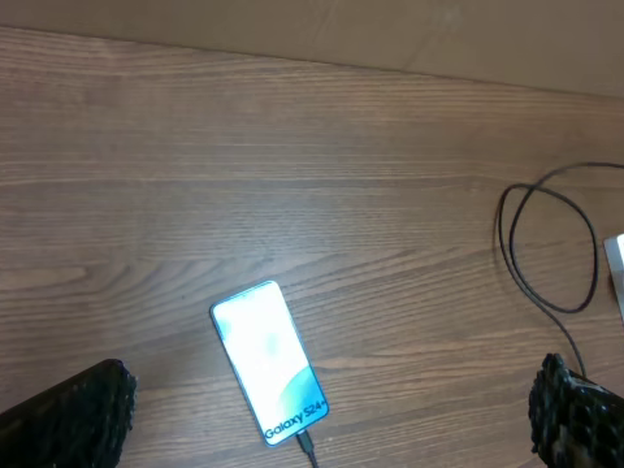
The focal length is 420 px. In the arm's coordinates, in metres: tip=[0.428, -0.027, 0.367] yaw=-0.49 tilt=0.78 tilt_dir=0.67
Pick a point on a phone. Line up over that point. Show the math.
Phone: at (252, 317)
Going straight down, the gripper lands at: (203, 349)
Error right in the picture ≈ 0.047 m
Error up in the picture ≈ 0.033 m
Picture right, in the arm's axes = (cos(yaw), sin(yaw)) = (cos(-0.49), sin(-0.49)) = (0.882, -0.471)
Picture up, in the arm's axes = (-sin(yaw), cos(yaw)) = (0.471, 0.882)
Move = error right * picture right + error up * picture up = 0.047 * (0.882, -0.471) + 0.033 * (0.471, 0.882) = (0.057, 0.007) m
New position = tip + move = (0.428, -0.027) + (0.057, 0.007) = (0.485, -0.020) m
Length of the move = sqrt(0.057^2 + 0.007^2) = 0.057 m
Lined up already (within 0.02 m)? 0.057 >= 0.02, so no
